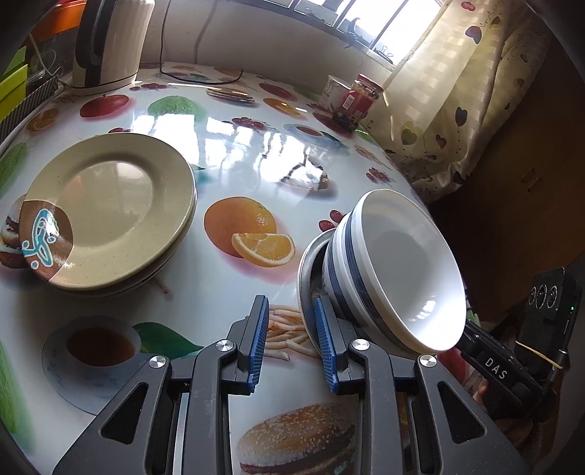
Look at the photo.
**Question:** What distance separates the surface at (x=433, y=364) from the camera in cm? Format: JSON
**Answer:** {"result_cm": 6.1}

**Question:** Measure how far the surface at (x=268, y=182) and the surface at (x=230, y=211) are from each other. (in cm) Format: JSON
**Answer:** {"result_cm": 6.5}

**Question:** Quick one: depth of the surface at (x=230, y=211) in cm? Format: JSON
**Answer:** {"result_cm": 19.1}

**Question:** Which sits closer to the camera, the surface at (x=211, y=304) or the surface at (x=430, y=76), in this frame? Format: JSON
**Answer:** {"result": "surface at (x=211, y=304)"}

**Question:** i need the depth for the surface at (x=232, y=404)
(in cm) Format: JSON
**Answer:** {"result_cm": 11.1}

